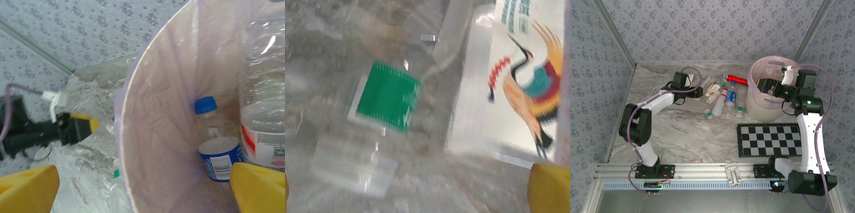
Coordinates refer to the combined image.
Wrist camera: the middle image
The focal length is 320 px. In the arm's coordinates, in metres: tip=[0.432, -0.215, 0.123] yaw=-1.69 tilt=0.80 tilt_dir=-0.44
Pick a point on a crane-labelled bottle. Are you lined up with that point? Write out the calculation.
Crane-labelled bottle: at (521, 53)
Going straight down, the gripper lands at: (352, 172)
Gap right in the picture ≈ 0.078 m
Gap up in the picture ≈ 0.061 m
Picture right, in the arm's axes = (cos(yaw), sin(yaw)) = (cos(-1.69), sin(-1.69)) = (-0.119, -0.993)
Picture up, in the arm's axes = (-sin(yaw), cos(yaw)) = (0.993, -0.119)
Move = gap right * picture right + gap up * picture up = 0.078 * (-0.119, -0.993) + 0.061 * (0.993, -0.119) = (0.051, -0.085) m
Target = tip + move = (0.432, -0.215) + (0.051, -0.085) = (0.483, -0.300) m
Distance to move = sqrt(0.051^2 + (-0.085)^2) = 0.099 m
Lined up (within 0.02 m)? 0.099 >= 0.02, so no
